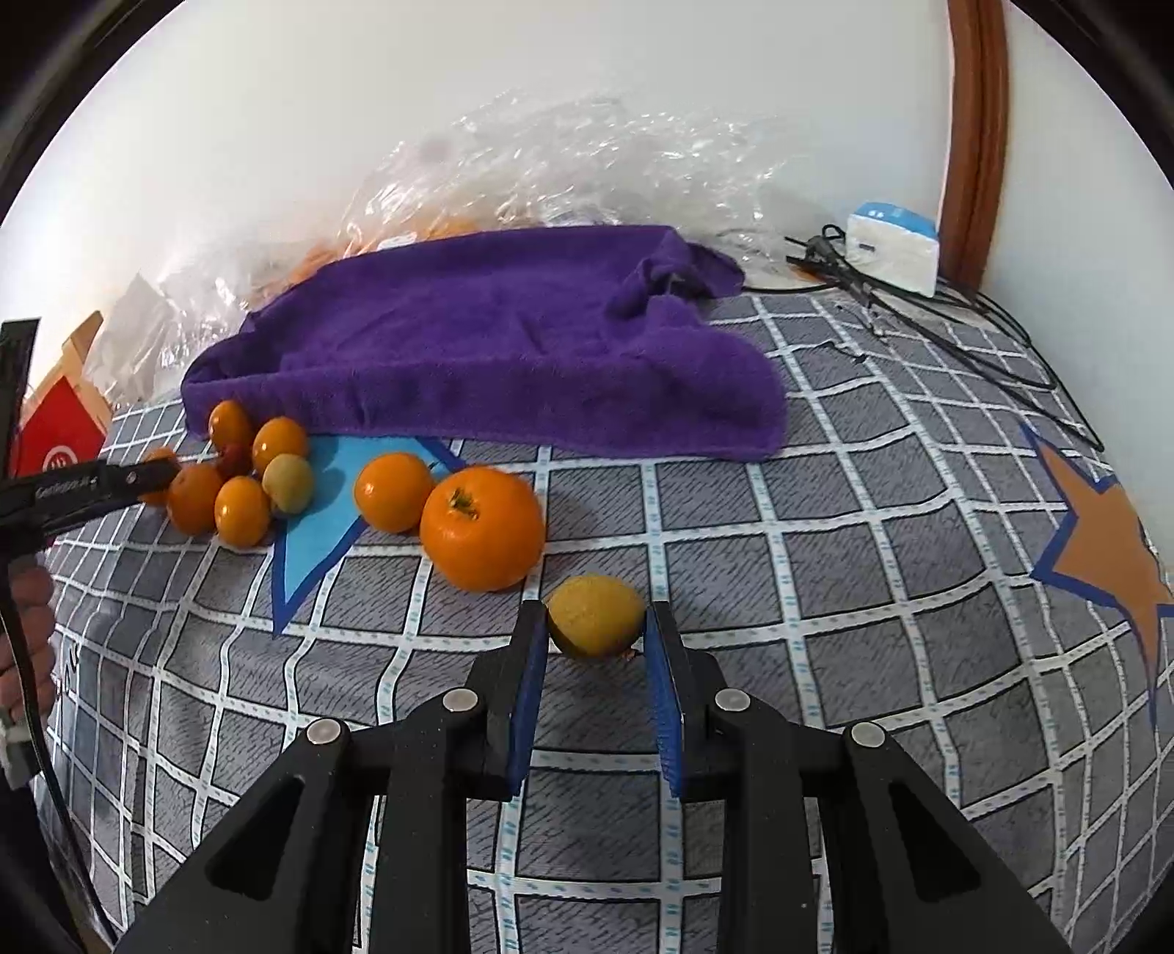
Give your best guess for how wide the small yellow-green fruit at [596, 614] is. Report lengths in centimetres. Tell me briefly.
roughly 2.4 centimetres
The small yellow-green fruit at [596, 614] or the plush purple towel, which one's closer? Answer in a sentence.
That would be the small yellow-green fruit.
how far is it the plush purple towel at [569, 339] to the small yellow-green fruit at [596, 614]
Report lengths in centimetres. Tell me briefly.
Close to 18.0 centimetres.
